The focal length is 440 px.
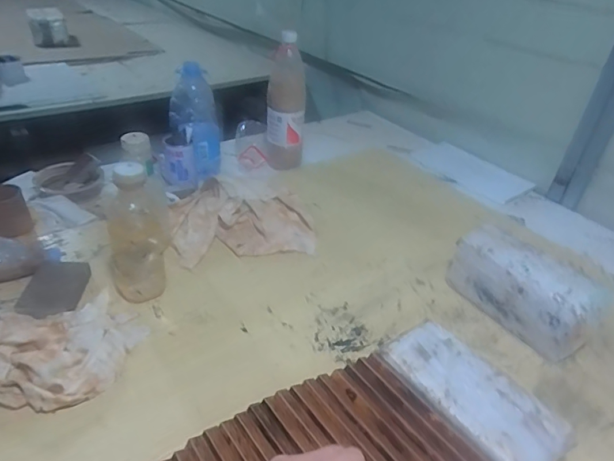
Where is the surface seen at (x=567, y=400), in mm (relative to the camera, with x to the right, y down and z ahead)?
(349, 228, 592)

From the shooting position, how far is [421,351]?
1.834ft

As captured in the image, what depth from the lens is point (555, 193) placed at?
1.065 meters

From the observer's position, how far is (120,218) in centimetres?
59.3

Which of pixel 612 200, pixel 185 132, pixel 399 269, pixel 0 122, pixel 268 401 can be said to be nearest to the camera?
pixel 268 401

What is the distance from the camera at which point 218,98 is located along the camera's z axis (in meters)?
1.597

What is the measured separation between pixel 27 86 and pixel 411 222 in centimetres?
121.2

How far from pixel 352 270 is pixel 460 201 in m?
0.389

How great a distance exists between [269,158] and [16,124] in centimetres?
80.2

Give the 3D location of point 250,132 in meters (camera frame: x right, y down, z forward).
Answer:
(-0.148, -0.260, 1.166)

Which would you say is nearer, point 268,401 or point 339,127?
point 268,401

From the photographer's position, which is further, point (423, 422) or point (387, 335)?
point (387, 335)

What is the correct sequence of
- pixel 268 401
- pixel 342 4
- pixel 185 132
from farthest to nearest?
pixel 342 4, pixel 185 132, pixel 268 401

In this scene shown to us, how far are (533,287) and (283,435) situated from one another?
411 mm

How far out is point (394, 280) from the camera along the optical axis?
0.756m

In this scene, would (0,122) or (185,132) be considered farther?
(0,122)

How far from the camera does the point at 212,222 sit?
0.797m

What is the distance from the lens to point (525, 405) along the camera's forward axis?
502 millimetres

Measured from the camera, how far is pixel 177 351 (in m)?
0.604

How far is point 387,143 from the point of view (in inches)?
48.17

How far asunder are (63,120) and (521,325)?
140.2 centimetres

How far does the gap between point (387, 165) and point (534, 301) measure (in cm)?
57.3

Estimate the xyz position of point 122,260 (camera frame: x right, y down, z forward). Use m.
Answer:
(-0.262, 0.042, 0.626)
